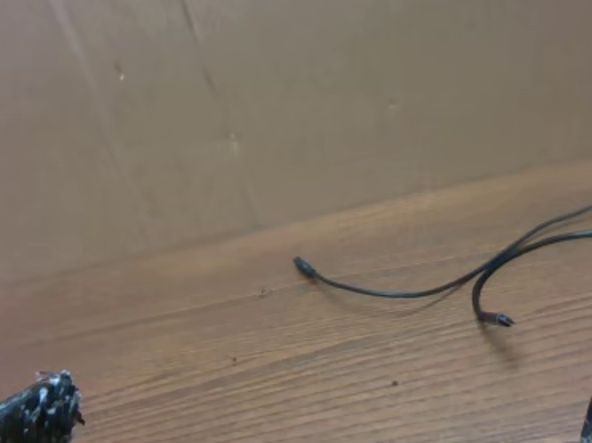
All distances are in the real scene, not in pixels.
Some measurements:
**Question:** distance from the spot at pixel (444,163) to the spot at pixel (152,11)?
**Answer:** ~36.7 cm.

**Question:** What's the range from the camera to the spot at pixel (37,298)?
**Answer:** ~67.3 cm.

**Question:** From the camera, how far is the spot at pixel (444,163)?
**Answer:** ~59.8 cm.

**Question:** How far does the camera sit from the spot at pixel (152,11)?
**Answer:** ~57.2 cm.

